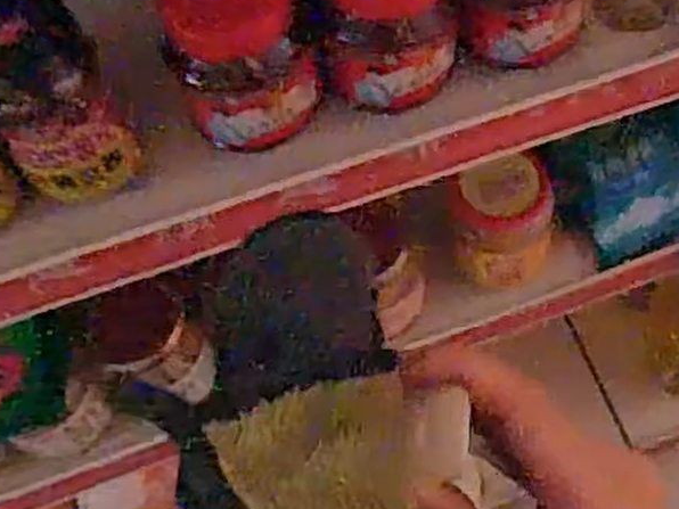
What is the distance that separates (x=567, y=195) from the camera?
2.723 ft

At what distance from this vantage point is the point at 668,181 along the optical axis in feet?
2.793

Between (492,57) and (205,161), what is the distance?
19.6 centimetres

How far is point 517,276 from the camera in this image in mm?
829

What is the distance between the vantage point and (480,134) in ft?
1.898

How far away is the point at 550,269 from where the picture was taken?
33.47 inches

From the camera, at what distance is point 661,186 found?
0.850 m

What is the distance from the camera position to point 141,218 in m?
0.584

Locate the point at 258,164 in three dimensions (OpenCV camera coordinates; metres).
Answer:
(-0.051, -0.059, 0.591)

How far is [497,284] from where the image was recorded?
82.0 cm

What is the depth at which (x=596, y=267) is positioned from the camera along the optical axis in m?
0.863

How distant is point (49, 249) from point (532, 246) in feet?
1.448

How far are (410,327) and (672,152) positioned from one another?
30.8 cm

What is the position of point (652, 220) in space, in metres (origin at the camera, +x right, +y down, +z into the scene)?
(0.312, -0.034, 0.861)

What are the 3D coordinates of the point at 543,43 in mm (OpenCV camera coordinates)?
(126, -129, 531)
